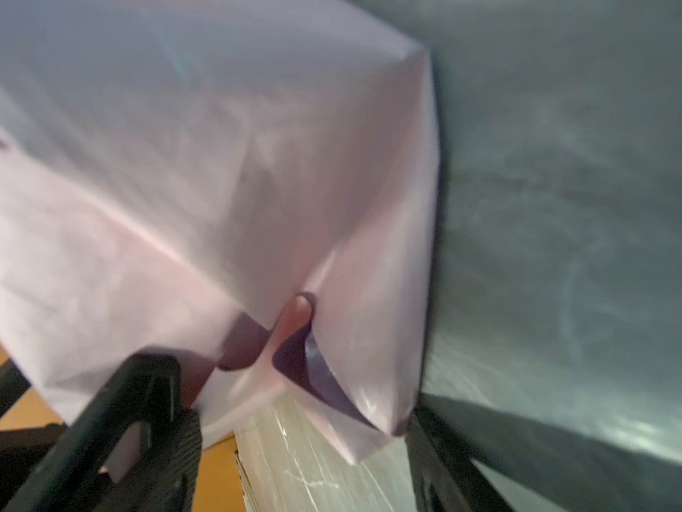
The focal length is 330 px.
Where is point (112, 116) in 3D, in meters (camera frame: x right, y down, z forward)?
(-0.032, -0.018, 0.042)

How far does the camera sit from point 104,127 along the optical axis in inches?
1.65

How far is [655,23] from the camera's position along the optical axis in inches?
1.68

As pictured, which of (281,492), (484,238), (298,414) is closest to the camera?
(484,238)

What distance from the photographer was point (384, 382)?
0.300 ft

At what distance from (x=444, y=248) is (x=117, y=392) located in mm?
83

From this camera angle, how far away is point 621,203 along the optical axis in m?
0.050

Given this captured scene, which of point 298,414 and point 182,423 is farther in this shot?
point 298,414

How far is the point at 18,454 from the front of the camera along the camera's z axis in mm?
107

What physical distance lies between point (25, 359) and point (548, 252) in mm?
100

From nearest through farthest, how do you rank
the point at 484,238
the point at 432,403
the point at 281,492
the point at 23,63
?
1. the point at 23,63
2. the point at 484,238
3. the point at 432,403
4. the point at 281,492

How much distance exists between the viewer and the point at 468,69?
6.3 centimetres

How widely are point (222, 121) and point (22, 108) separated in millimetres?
25

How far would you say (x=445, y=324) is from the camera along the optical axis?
8.4cm

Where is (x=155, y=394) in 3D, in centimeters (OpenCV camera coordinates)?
(-4.9, 3.4, 8.5)

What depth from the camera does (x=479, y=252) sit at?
0.071 m

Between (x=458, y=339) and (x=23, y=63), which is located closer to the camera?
(x=23, y=63)

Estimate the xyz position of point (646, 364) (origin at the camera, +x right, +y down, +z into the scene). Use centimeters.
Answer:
(4.2, 1.4, 5.3)

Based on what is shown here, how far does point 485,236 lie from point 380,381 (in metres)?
0.045

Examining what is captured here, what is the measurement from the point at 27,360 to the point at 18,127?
4.9 cm

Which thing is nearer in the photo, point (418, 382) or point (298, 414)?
point (418, 382)

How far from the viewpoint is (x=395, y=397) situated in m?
0.093

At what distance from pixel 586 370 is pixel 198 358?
8.7 centimetres
